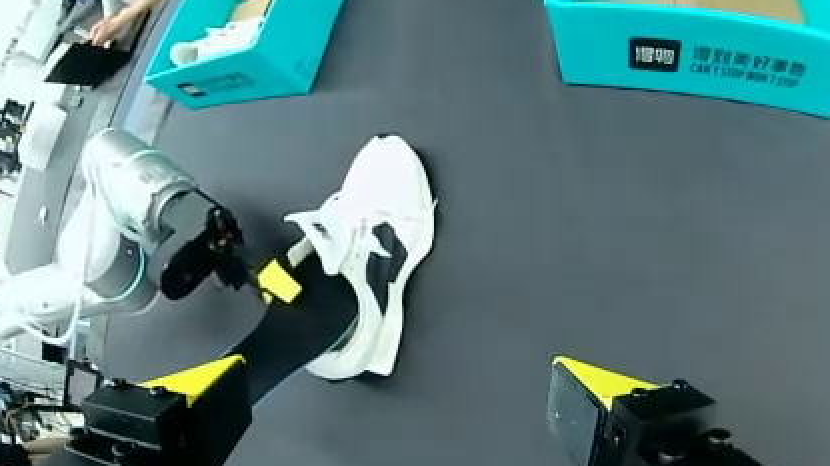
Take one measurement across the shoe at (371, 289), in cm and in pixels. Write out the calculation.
Physical size ≈ 25.5 cm
Endpoints: (353, 163), (384, 375)
Size in pixels = √((384 − 353)² + (375 − 163)²) = 214 px
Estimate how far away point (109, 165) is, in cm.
43.5
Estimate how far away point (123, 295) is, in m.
0.451
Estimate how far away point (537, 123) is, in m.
0.470
